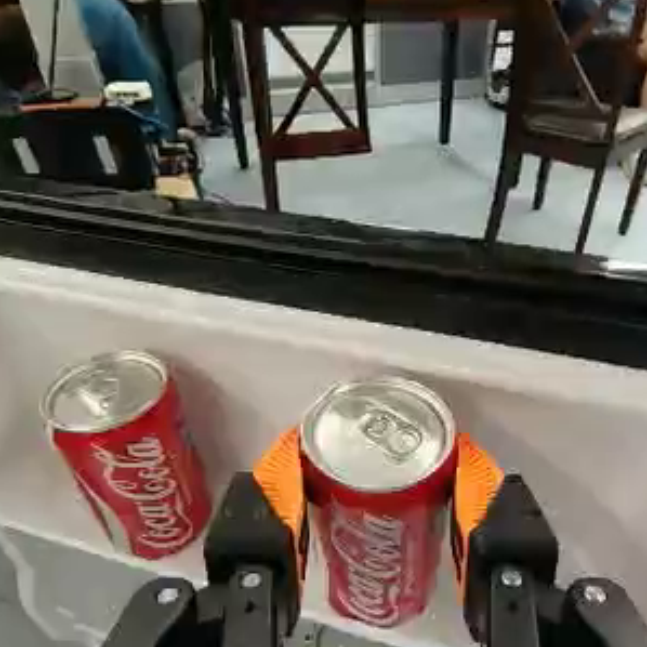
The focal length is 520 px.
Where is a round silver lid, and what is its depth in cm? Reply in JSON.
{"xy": [362, 416], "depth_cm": 19.2}
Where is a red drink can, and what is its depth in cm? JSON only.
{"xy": [401, 444], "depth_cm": 18.4}
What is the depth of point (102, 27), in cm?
145.6
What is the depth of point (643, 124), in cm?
174.0
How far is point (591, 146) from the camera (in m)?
1.594
